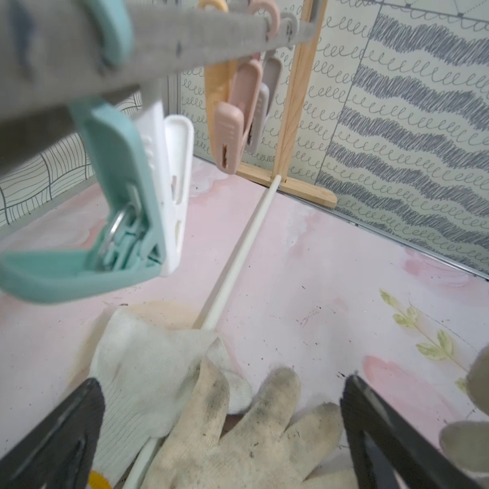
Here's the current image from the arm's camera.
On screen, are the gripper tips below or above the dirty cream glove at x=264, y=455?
above
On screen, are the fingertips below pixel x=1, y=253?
yes
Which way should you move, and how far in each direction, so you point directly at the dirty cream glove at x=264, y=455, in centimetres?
right: 3.2 centimetres and down: 14.7 centimetres
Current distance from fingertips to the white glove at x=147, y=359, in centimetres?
~16.0 centimetres
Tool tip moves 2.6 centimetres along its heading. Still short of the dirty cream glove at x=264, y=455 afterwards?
yes
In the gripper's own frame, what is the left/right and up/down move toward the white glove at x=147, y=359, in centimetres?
left: 6.4 centimetres and down: 10.4 centimetres
